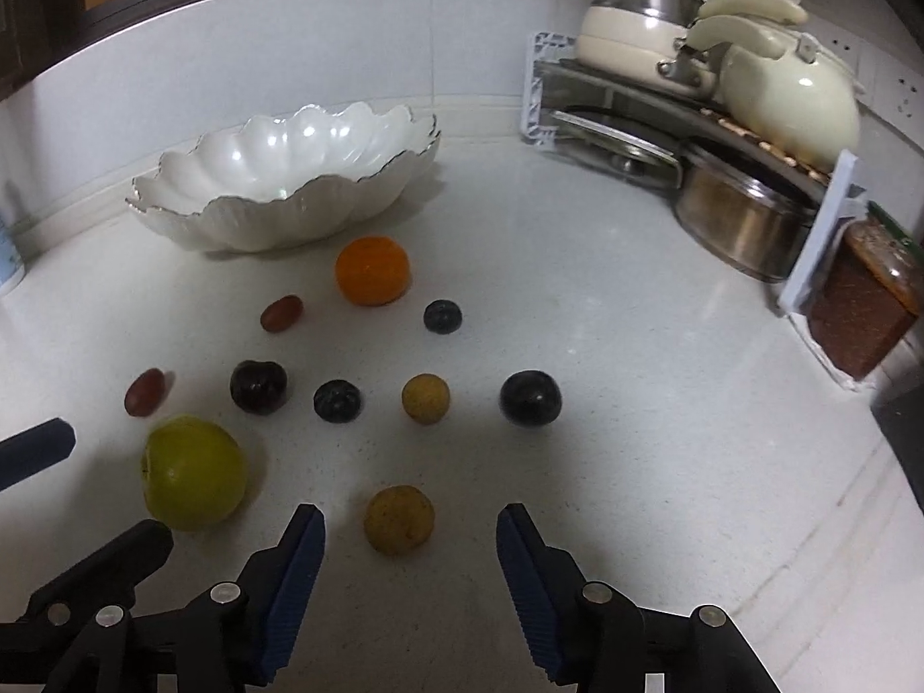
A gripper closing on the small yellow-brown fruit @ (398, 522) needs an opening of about 0.03m.
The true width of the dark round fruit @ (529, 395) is 0.03m.
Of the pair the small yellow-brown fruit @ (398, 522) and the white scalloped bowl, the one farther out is the white scalloped bowl.
